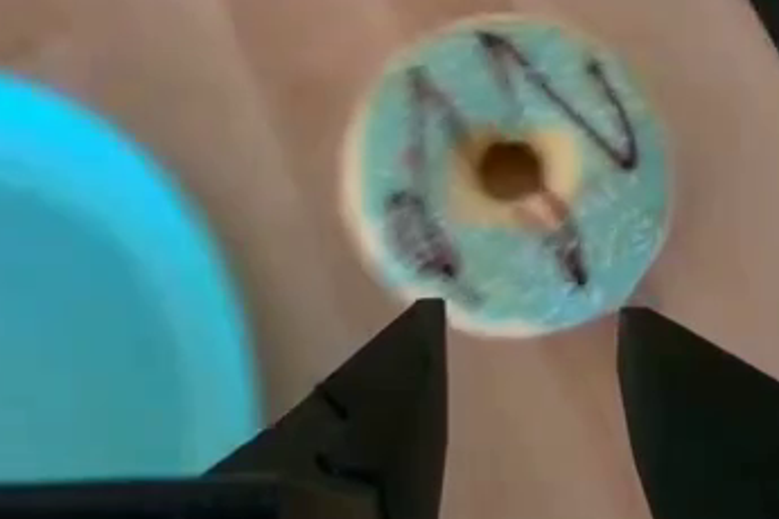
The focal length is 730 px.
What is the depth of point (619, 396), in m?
0.214
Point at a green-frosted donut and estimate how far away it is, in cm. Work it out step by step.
Pixel: (504, 177)
Endpoints: (363, 104), (658, 251)
Apparent span = √((658 - 363)² + (251 - 104)²) = 330 px
Actual span ≈ 9.1 cm
Depth = focal length × actual span / apparent span = 730 × 9.1 / 330 = 20.1 cm
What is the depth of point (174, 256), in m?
0.195
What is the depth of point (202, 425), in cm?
18.6
